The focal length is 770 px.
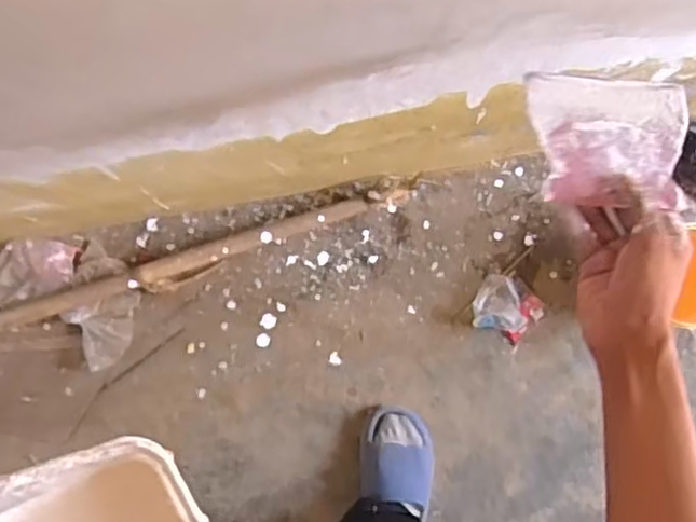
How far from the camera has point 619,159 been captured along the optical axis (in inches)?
21.58

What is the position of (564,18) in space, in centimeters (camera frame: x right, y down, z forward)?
(16.8, -18.7, 59.3)

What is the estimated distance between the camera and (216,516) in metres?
1.325

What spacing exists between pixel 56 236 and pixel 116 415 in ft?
1.012

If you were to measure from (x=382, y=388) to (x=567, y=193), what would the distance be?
32.51 inches

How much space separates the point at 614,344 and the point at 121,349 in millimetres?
987

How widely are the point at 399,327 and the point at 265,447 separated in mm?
303

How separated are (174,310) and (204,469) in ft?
0.919

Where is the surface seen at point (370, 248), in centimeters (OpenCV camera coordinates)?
(4.0, -2.0, 131.8)

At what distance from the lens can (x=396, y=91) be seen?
28.77 inches

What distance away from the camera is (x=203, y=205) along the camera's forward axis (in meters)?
1.305

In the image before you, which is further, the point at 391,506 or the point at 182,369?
the point at 182,369

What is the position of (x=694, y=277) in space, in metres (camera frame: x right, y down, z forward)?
(0.576, 0.027, 1.235)

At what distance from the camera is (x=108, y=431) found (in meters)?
1.329

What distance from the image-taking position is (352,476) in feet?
4.242

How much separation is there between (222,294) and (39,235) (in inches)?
11.91

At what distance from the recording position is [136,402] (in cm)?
132.9

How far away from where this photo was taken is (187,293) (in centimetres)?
131.0

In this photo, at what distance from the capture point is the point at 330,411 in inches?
51.58
